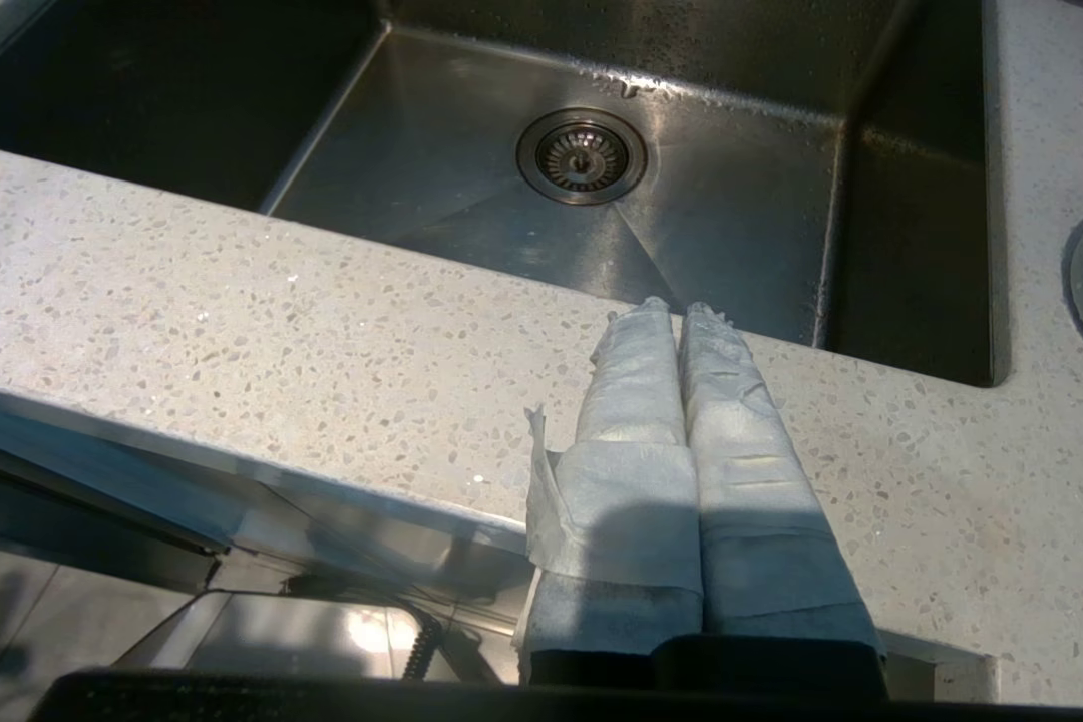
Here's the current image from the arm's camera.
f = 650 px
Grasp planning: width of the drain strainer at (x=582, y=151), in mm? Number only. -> 116
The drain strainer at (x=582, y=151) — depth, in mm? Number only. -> 594
